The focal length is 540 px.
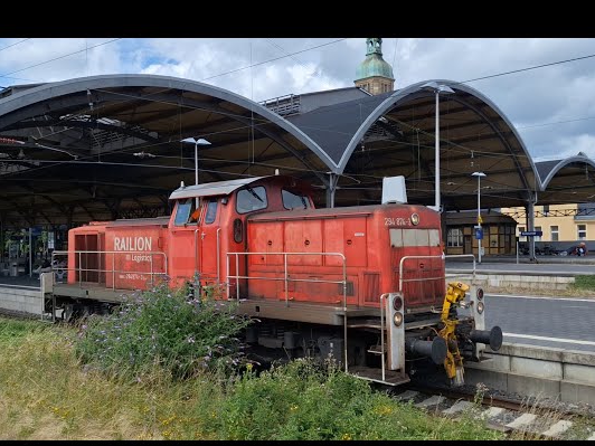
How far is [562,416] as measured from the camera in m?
7.23

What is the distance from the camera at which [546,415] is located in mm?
6970

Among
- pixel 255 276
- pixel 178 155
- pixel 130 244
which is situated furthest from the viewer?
pixel 178 155

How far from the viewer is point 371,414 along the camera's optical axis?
565 cm

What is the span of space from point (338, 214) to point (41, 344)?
5.34 meters

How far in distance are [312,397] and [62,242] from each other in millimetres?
43017

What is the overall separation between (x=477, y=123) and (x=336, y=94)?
76.1 feet

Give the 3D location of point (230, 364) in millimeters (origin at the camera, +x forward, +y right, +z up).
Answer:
(7805, -954, -2040)

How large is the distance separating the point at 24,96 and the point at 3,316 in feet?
24.8

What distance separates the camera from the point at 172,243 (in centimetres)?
1096

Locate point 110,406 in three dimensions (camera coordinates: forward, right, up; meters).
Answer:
(6.10, -2.08, -2.04)

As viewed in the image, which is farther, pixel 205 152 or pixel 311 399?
pixel 205 152

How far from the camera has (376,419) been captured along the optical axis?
5.43 m

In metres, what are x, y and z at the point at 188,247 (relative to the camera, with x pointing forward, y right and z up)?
(10.60, -2.10, -0.48)

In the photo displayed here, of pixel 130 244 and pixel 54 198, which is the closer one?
pixel 130 244

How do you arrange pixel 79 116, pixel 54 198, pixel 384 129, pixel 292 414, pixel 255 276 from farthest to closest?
1. pixel 54 198
2. pixel 384 129
3. pixel 79 116
4. pixel 255 276
5. pixel 292 414

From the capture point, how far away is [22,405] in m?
6.28

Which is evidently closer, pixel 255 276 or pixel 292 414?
pixel 292 414

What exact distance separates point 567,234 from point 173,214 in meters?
66.4

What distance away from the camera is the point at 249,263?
1014 centimetres

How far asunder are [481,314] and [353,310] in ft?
7.90

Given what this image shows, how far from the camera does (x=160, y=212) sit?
44.4 meters

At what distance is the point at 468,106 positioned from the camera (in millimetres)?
33261
